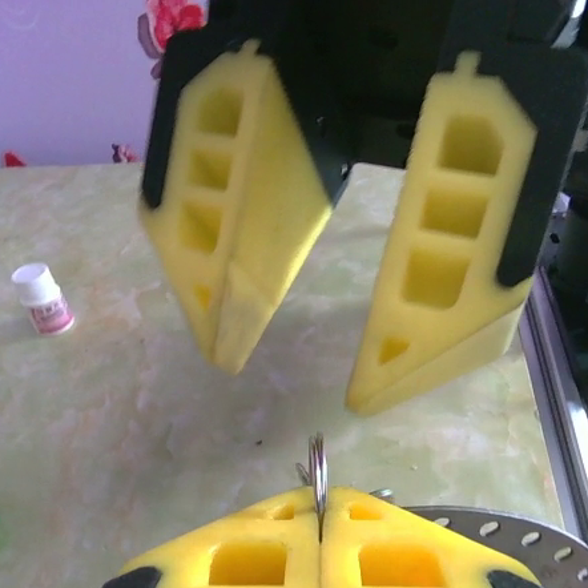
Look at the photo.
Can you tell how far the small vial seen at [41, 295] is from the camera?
Somewhere near 38.1 cm.
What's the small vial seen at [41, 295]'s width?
About 2.7 cm across.
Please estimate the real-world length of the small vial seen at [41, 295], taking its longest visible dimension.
close to 5.6 cm
